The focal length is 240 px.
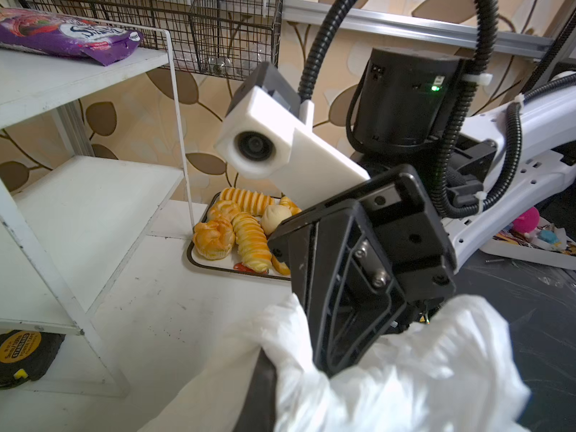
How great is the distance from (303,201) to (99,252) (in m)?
0.262

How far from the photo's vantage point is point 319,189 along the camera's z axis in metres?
0.152

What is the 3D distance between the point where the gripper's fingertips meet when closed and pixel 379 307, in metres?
0.065

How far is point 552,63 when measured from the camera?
0.468m

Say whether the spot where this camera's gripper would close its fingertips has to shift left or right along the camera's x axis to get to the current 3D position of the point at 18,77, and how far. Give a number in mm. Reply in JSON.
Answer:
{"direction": "left", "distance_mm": 192}

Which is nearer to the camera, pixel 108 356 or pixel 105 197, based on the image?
pixel 108 356

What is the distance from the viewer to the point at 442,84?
0.506 ft

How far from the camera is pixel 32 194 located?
0.329m

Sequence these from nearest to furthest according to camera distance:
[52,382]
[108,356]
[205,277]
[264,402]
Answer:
[264,402], [108,356], [52,382], [205,277]

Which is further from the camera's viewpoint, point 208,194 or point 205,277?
point 208,194

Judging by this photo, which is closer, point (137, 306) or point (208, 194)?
point (137, 306)

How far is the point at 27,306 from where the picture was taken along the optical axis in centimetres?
21.8

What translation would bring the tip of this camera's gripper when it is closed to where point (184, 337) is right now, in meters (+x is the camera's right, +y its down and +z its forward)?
(-0.161, 0.128, 0.281)

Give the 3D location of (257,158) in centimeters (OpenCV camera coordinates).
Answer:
(-1.6, -2.8, 12.4)

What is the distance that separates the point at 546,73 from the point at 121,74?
0.712m

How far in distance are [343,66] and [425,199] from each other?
0.479 m

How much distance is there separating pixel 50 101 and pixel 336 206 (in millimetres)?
202

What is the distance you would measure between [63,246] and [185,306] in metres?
0.199

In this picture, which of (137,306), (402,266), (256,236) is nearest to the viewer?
(402,266)

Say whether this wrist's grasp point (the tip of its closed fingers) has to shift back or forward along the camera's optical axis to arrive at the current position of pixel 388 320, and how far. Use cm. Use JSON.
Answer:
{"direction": "forward", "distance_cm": 3.0}

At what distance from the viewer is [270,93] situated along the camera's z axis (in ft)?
0.393

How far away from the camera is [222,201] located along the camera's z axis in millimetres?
575

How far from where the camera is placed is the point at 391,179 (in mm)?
131

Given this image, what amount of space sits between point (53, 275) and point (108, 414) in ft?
0.740

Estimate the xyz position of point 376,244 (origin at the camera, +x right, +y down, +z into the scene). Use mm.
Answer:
(48, 15, 134)

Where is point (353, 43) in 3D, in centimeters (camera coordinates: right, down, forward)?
(13.1, -32.4, 48.6)

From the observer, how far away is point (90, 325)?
0.224m
